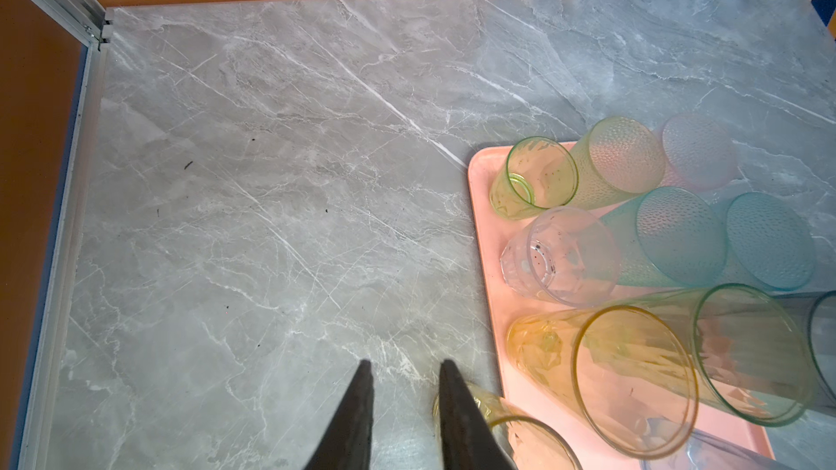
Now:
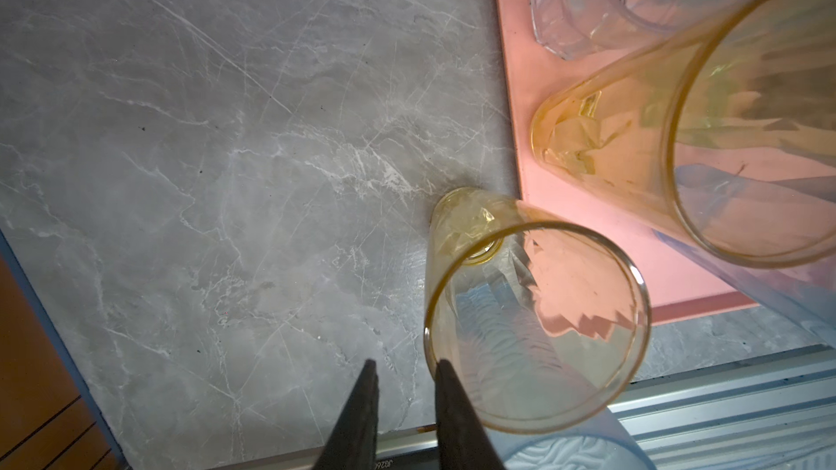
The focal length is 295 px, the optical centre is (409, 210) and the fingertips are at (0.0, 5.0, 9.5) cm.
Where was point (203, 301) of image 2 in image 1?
out of view
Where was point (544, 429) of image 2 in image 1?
out of view
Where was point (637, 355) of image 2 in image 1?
out of view
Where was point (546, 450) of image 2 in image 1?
out of view
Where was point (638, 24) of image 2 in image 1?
[554, 297]
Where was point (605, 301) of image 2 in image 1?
out of view
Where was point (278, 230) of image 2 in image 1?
[305, 405]
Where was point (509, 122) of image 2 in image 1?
[491, 333]
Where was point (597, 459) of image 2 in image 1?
out of view
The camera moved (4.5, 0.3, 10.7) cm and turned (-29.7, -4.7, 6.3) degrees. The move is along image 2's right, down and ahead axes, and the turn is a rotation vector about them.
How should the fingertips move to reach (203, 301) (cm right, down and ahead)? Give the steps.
In image 1: out of view, so can't triangulate
Depth by eye ≈ 26.2 cm
Right of the camera ≈ -18.2 cm
Down from the camera ≈ 7.6 cm
From the fingertips = (right, down, depth) − fingertips = (-18.2, 7.6, 26.2) − (0.0, 5.0, 9.5) = (-18.2, 2.6, 16.7) cm
If I closed now, would that point be between the fingertips? no
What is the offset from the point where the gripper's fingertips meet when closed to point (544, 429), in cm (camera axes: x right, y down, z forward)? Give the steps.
In image 1: out of view, so can't triangulate
Depth by eye ≈ 11.7 cm
Right of the camera ≈ 5.4 cm
Down from the camera ≈ 8.2 cm
From the fingertips = (right, down, depth) − fingertips = (5.4, 8.2, 11.7) − (0.0, 5.0, 9.5) = (5.4, 3.2, 2.2) cm
If I closed now, would that point be between the fingertips? no
